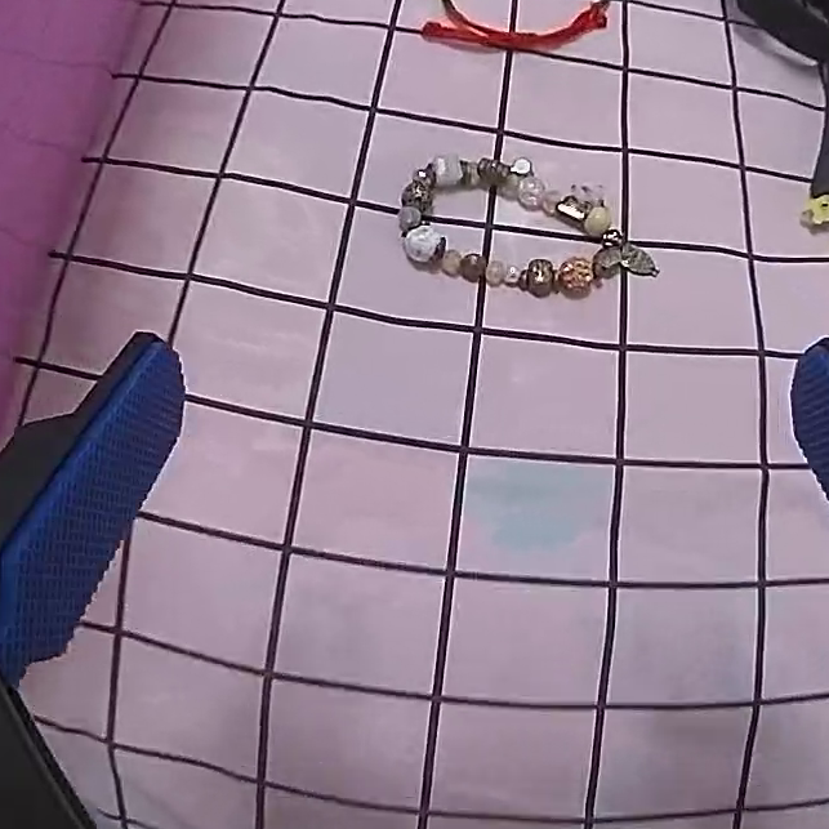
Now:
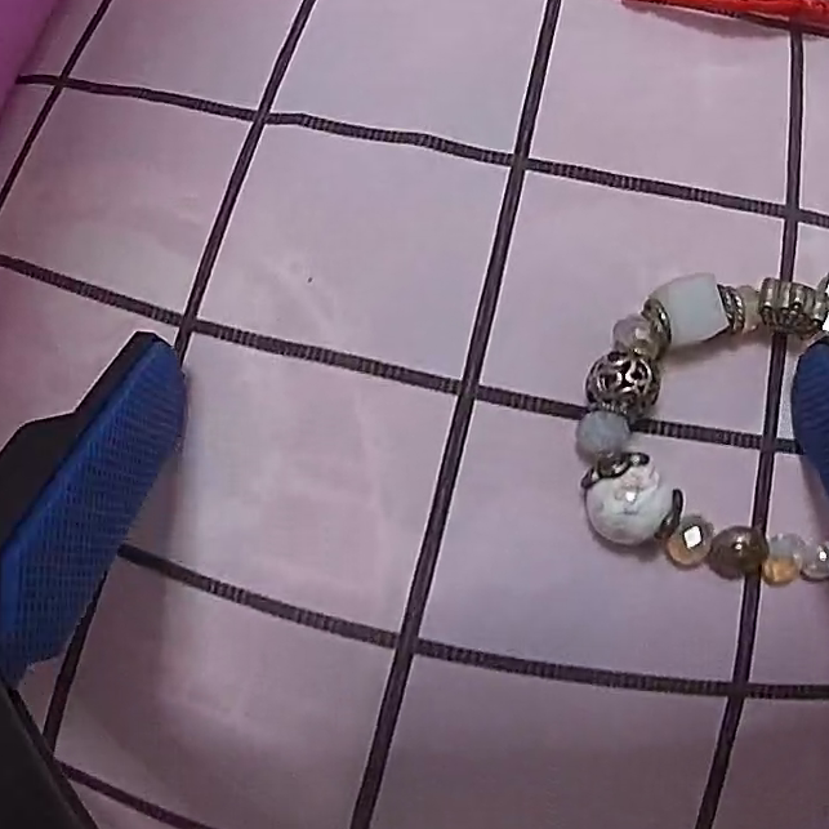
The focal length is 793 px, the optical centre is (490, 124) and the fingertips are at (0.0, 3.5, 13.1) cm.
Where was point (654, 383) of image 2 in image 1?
[430, 199]
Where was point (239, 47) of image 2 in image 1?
[234, 59]
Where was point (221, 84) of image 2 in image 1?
[227, 77]
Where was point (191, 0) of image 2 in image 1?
[203, 35]
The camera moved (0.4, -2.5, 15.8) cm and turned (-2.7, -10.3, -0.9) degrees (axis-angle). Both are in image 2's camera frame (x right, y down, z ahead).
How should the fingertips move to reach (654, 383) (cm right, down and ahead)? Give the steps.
Same point in image 1: (430, 199)
Lens distortion: small
With the camera's turn undone = (430, 199) rotated by (2.7, 10.3, 0.9) degrees = (572, 162)
Shift in y = 162 - 383 = -221 px
Pixels from centre = 162 - 124 = 38 px
Depth = (focal length · move down - pixels from centre · move ahead) / shift = (793 · (-2.5) - 38 · 15.8) / (-221) = (-1982.5 - 600.4) / (-221) = -2582.9 / (-221) = 11.7 cm
Right of the camera ≈ 2.6 cm
Down from the camera ≈ 4.0 cm
From the fingertips = (right, down, depth) - fingertips = (2.6, 4.0, 11.7) - (0.0, 3.5, 13.1) = (2.6, 0.5, -1.4) cm
Between the fingers? maybe
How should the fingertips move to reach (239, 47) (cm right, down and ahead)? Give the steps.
Same point in image 1: (234, 59)
Lens distortion: too large to triangulate
Depth by eye ≈ 14.5 cm
Right of the camera ≈ -4.8 cm
Down from the camera ≈ -1.5 cm
From the fingertips = (right, down, depth) - fingertips = (-4.8, -1.5, 14.5) - (0.0, 3.5, 13.1) = (-4.8, -5.0, 1.4) cm
Between the fingers? no
